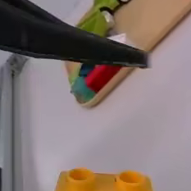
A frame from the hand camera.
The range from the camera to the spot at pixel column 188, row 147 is 31.8 centimeters.
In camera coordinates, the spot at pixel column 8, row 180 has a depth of 50.1 centimeters.
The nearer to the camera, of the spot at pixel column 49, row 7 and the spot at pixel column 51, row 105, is the spot at pixel column 51, row 105.
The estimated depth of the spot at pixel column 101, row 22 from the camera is 54.8 centimeters.
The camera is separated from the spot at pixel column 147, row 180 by 10.1 centimeters.
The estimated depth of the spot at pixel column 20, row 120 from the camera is 66.7 centimeters.
